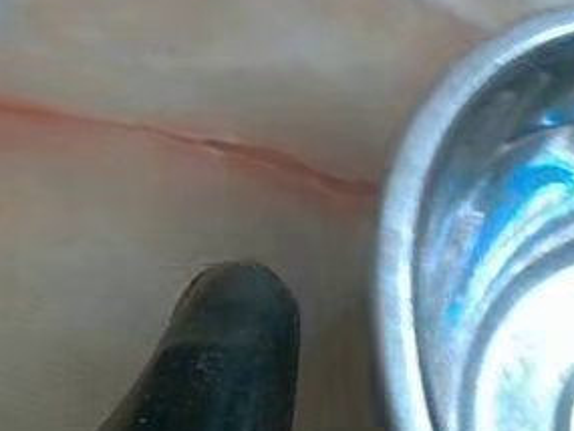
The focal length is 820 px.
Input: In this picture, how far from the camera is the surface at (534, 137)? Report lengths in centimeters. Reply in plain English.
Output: The camera sees the surface at (534, 137) at a depth of 14.7 cm.
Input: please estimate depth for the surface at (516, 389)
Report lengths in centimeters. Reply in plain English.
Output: The estimated depth of the surface at (516, 389) from the camera is 14.5 cm.
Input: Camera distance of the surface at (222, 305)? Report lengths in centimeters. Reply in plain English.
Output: The z-distance from the camera to the surface at (222, 305) is 8.8 cm.
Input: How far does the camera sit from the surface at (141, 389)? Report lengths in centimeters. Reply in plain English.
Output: From the lens, the surface at (141, 389) is about 7.3 cm away.
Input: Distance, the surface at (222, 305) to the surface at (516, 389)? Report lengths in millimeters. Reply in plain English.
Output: The Euclidean distance from the surface at (222, 305) to the surface at (516, 389) measures 79 mm.
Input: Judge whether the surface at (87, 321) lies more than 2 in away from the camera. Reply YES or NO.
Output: YES
